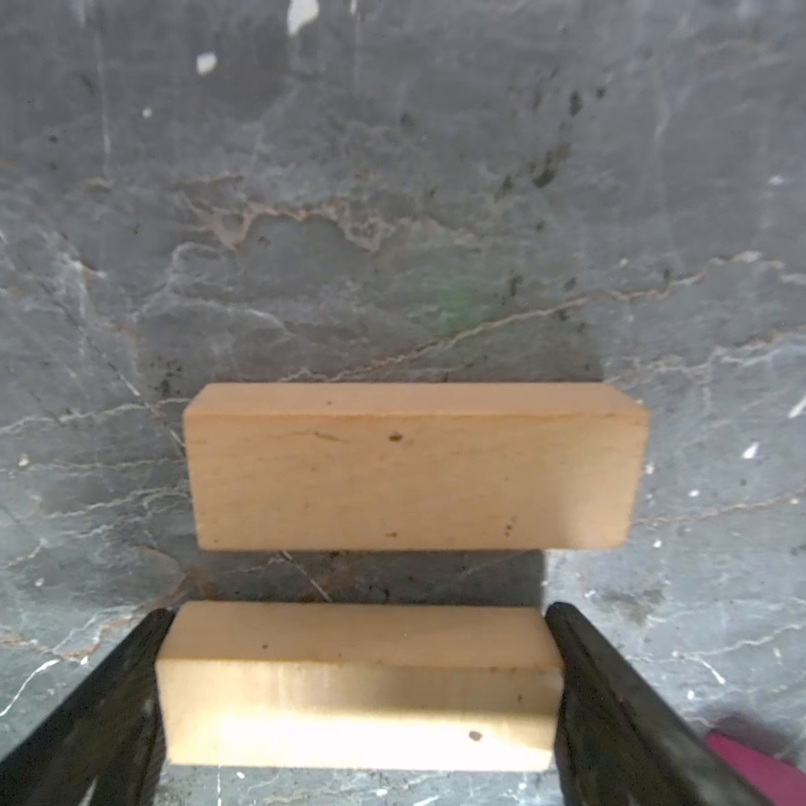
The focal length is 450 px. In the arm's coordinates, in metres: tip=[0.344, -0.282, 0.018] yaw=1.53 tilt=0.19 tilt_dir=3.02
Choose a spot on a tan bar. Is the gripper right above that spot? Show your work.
Tan bar: at (357, 726)
Where the gripper would land: (358, 642)
Offset right in the picture ≈ -0.001 m
Offset up in the picture ≈ -0.002 m
Picture right, in the arm's axes = (cos(yaw), sin(yaw)) = (cos(1.53), sin(1.53)) = (0.041, 0.999)
Picture up, in the arm's axes = (-sin(yaw), cos(yaw)) = (-0.999, 0.041)
Move = offset right × picture right + offset up × picture up = -0.001 × (0.041, 0.999) + (-0.002) × (-0.999, 0.041) = (0.002, -0.001) m
Target = tip + move = (0.344, -0.282) + (0.002, -0.001) = (0.346, -0.283) m
Length of the move = √(0.002² + (-0.001)²) = 0.002 m
Lined up (within 0.02 m)? 0.002 < 0.02, so yes
